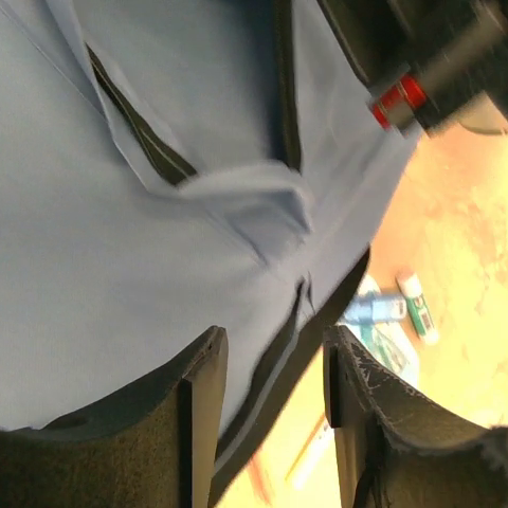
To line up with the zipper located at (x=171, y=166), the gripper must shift left.
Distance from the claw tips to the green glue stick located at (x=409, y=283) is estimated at 31.8 cm.
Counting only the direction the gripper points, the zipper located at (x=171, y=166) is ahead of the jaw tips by 11.1 cm.
